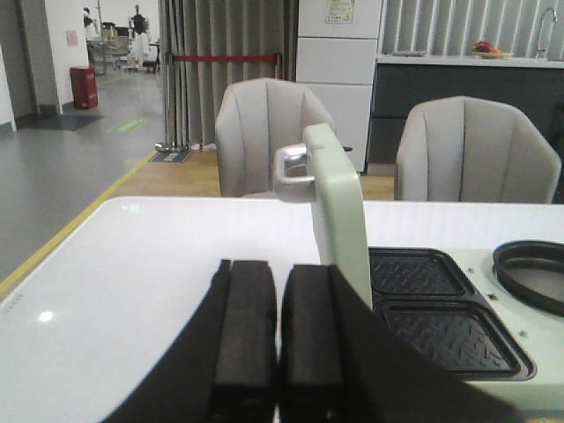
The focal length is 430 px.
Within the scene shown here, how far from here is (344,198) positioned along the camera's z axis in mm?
323

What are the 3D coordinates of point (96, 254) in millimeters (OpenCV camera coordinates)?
(-296, 99, 692)

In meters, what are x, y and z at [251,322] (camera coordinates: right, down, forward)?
(-0.006, 0.026, 0.088)

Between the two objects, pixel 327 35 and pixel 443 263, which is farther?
pixel 327 35

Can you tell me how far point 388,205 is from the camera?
91.9 cm

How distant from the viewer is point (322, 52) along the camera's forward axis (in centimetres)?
312.0

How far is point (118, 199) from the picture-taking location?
910 mm

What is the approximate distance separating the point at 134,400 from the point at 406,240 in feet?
2.448

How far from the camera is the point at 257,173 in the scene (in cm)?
176.0

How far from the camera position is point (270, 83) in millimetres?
1763

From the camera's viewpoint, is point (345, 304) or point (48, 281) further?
point (48, 281)

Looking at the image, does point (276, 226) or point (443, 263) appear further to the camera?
point (276, 226)

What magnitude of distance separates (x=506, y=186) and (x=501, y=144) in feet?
0.432

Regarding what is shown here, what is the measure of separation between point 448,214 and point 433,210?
0.032 meters

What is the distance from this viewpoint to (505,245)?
581 mm

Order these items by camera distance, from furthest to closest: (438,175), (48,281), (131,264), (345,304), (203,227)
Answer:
1. (438,175)
2. (203,227)
3. (131,264)
4. (48,281)
5. (345,304)

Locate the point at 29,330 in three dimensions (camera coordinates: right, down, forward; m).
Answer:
(-0.301, 0.165, 0.519)

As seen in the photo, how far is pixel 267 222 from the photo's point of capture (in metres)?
0.823

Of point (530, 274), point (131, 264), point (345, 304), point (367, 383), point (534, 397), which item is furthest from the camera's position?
point (131, 264)

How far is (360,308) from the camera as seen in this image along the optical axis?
9.0 cm

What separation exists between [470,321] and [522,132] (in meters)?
1.046

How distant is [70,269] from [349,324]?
658mm

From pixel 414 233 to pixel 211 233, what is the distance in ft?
1.213
